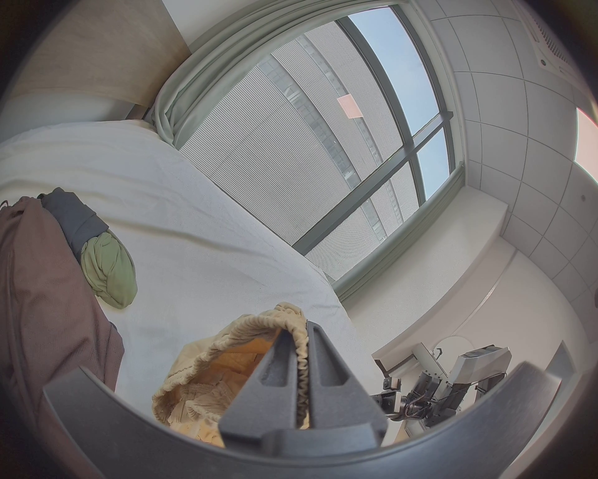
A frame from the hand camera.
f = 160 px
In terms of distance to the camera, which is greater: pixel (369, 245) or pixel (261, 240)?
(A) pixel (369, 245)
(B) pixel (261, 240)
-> (A)
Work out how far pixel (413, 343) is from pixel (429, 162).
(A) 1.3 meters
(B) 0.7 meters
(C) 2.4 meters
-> (C)
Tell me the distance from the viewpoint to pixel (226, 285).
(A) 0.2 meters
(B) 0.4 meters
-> (B)
